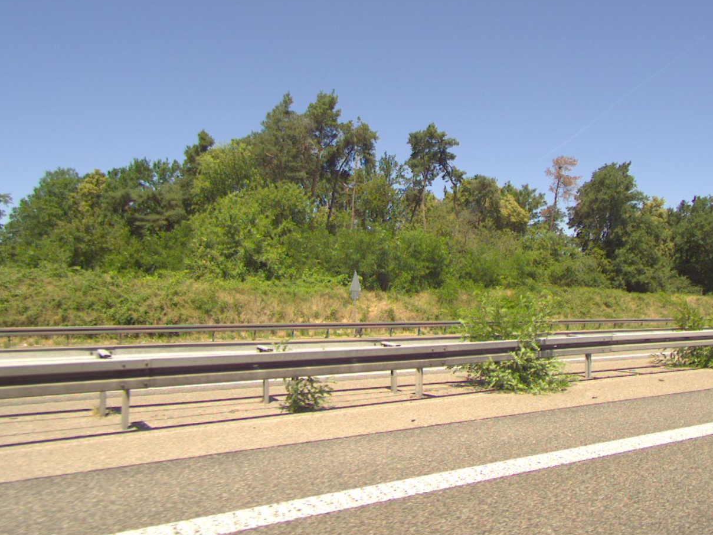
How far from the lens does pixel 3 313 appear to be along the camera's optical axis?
2420cm

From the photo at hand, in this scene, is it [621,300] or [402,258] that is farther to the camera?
[621,300]

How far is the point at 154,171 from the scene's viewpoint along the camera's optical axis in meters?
70.3

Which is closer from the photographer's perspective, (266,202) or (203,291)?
(203,291)

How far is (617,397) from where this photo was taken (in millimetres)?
7764

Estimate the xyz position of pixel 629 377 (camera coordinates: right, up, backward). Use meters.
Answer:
(4.57, -1.76, -9.62)

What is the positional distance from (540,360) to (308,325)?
23146 mm

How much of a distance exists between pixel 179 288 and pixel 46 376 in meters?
25.0

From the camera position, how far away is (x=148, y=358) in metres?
5.88

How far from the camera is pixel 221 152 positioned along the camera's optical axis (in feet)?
156

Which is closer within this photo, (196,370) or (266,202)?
(196,370)

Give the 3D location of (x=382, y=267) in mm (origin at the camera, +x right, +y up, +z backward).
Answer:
(1724, -11, -38224)

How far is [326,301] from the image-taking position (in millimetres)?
33840

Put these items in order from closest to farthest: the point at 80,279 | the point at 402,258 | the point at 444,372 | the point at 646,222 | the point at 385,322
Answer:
1. the point at 444,372
2. the point at 80,279
3. the point at 385,322
4. the point at 402,258
5. the point at 646,222

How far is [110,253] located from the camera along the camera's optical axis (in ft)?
133

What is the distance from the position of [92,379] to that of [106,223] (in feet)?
95.4

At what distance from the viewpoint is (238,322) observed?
2713cm

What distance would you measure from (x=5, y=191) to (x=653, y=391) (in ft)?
135

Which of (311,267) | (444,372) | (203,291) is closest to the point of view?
(444,372)

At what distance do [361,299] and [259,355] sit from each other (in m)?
29.5

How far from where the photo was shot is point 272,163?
50.2 m

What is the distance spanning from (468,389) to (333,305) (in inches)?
997

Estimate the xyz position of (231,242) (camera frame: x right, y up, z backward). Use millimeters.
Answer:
(-7591, 1454, -35330)
